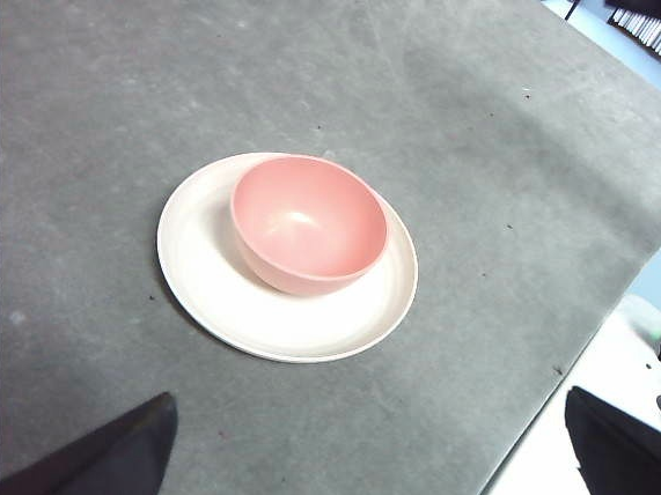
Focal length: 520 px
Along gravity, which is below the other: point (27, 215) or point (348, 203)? point (27, 215)
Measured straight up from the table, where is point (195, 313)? roughly 1.6 cm
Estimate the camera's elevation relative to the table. roughly 34.1 cm
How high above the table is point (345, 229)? roughly 2.2 cm
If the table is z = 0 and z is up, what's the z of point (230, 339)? roughly 1.5 cm
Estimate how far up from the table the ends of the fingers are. roughly 23.0 cm
